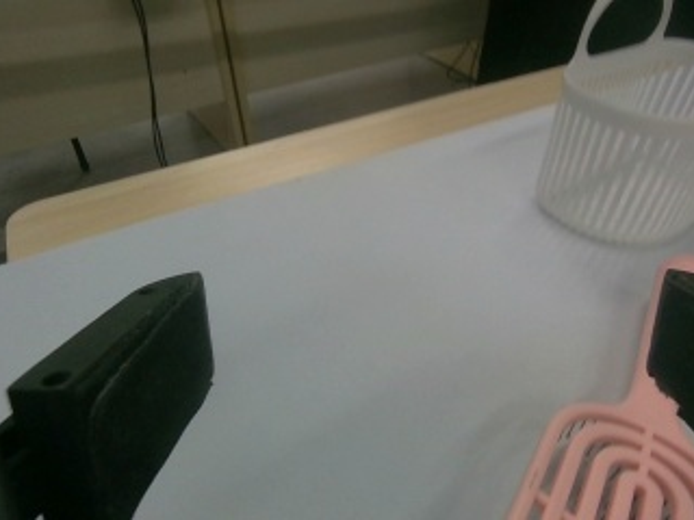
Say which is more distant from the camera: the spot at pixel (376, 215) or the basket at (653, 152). the spot at pixel (376, 215)
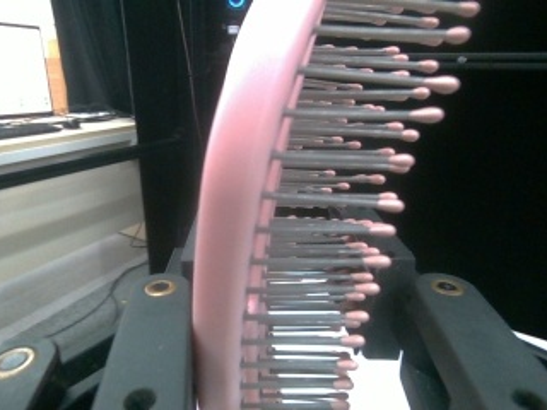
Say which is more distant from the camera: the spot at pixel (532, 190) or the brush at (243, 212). the spot at pixel (532, 190)
